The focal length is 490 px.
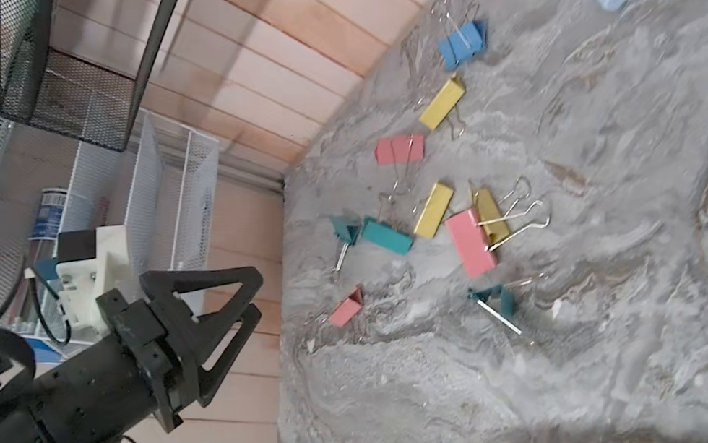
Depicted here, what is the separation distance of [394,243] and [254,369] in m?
0.380

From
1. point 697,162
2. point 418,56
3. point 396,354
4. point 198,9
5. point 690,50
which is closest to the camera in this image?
point 697,162

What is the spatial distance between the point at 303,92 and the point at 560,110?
1.551 ft

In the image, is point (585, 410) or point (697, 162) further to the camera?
point (585, 410)

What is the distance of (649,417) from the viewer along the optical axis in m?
0.267

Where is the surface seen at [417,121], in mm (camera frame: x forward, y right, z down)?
(567, 75, -106)

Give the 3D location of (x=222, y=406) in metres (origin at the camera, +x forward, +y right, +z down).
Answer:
(0.744, -0.200, 0.268)

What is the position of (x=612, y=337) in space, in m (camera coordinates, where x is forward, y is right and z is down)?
(0.300, 0.170, 0.071)

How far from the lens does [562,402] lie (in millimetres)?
319

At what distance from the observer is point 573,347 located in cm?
32.2

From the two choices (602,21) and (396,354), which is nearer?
(602,21)

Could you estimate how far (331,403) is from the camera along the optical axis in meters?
0.593

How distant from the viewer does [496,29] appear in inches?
18.81

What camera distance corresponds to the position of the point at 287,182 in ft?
2.934

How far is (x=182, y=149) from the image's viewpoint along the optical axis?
0.792 meters

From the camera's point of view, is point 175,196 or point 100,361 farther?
point 175,196

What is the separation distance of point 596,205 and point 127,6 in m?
0.602

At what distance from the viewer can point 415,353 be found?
1.552ft

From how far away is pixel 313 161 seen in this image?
0.806 m

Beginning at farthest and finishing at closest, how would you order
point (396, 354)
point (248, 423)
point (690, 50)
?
point (248, 423)
point (396, 354)
point (690, 50)

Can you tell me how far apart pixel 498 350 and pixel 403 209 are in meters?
0.213

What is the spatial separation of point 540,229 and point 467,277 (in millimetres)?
86

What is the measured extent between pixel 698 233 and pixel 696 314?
0.147 ft
